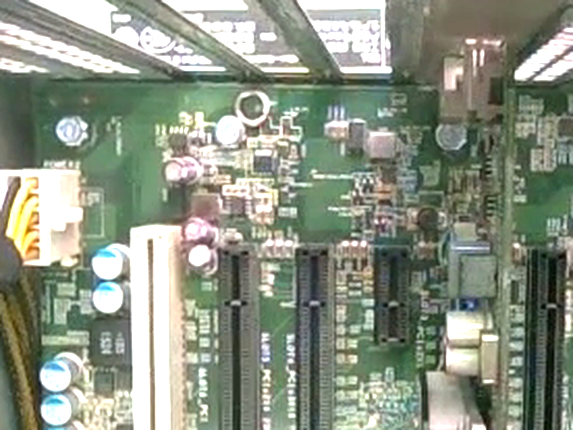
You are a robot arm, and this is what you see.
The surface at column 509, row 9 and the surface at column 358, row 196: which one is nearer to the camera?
The surface at column 509, row 9
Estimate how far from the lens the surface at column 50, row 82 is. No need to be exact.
23 centimeters
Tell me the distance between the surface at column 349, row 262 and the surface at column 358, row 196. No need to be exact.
2 centimeters
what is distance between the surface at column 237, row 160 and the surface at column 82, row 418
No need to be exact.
8 centimeters
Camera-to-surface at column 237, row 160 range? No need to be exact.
22 centimeters
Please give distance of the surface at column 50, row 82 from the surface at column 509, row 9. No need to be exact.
15 centimeters
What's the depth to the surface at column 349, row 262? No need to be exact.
22 centimeters
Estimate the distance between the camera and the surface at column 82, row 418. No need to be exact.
23 centimeters
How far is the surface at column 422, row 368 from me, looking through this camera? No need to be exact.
22 centimeters
